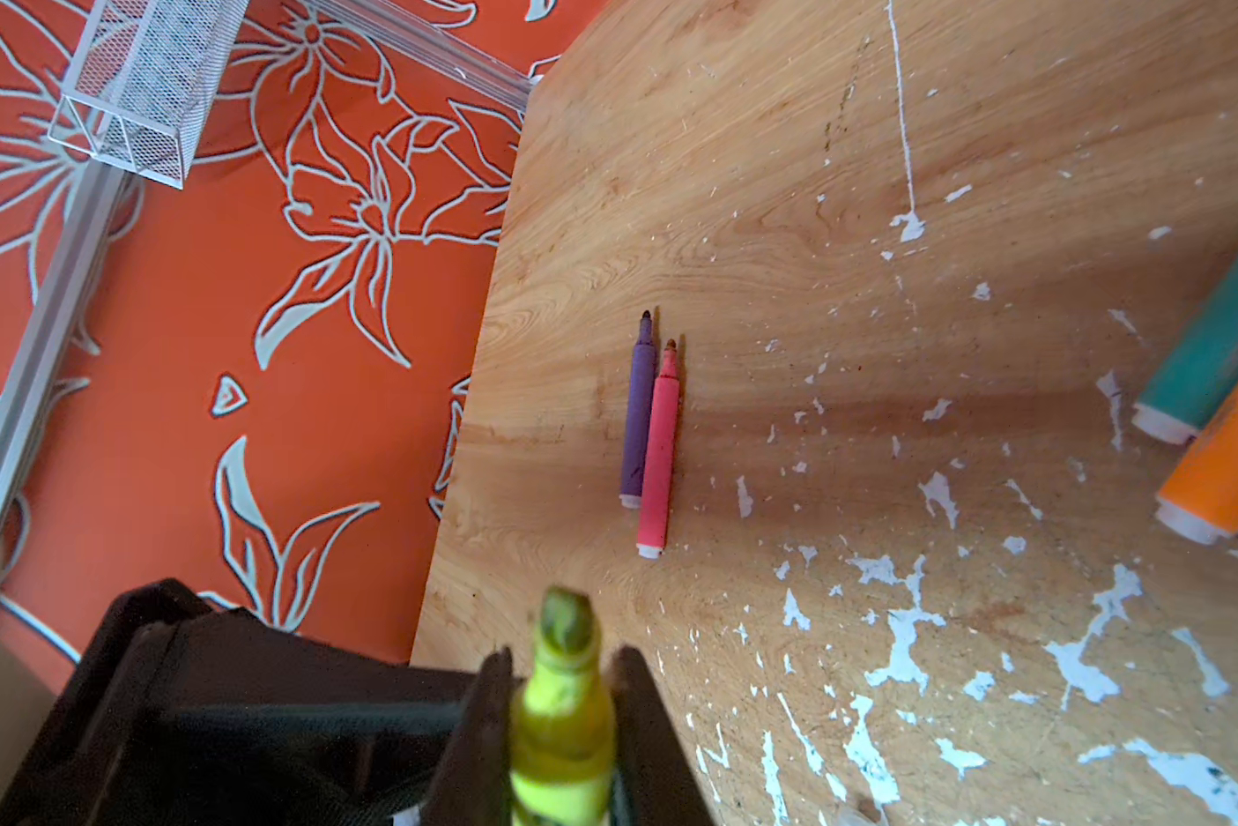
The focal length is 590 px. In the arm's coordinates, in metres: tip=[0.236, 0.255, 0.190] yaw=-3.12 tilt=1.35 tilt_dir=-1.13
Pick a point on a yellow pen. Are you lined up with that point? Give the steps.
Yellow pen: pixel (562, 744)
Where the gripper would land if lowered vertically: (1110, 725)
Gap right in the picture ≈ 0.019 m (measured parallel to the ground, though from here the point appears left of the landing spot)
Gap up in the picture ≈ -0.009 m
Picture right, in the arm's axes = (cos(yaw), sin(yaw)) = (cos(-3.12), sin(-3.12)) = (-1.000, -0.022)
Picture up, in the arm's axes = (-sin(yaw), cos(yaw)) = (0.022, -1.000)
Move = gap right * picture right + gap up * picture up = 0.019 * (-1.000, -0.022) + (-0.009) * (0.022, -1.000) = (-0.019, 0.009) m
New position = tip + move = (0.236, 0.255) + (-0.019, 0.009) = (0.217, 0.264) m
Distance to move = sqrt((-0.019)^2 + 0.009^2) = 0.021 m
Lined up (within 0.02 m)? 0.021 >= 0.02, so no
